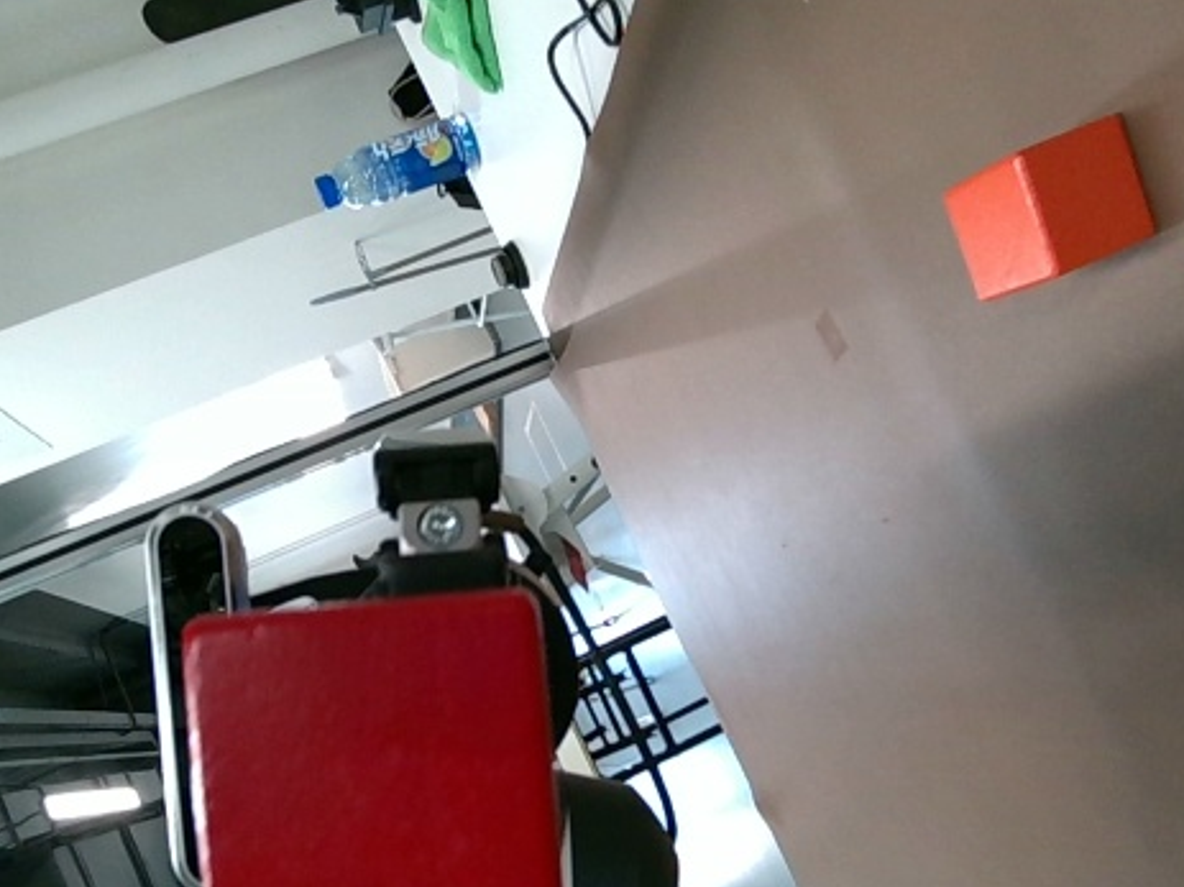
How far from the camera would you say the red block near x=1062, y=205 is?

0.365 m

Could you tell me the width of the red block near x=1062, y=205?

0.047 m

